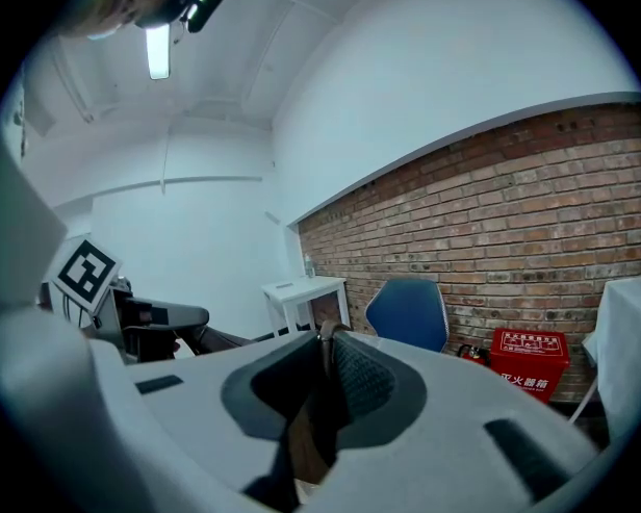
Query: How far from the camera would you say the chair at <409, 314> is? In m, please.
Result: 0.661
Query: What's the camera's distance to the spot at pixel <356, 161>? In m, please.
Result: 0.871
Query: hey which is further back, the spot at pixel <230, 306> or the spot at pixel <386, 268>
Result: spot at pixel <230, 306>
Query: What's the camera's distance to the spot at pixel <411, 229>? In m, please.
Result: 0.800
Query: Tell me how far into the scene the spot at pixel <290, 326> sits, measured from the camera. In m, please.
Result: 1.053
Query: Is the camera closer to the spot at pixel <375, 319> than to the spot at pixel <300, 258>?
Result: yep
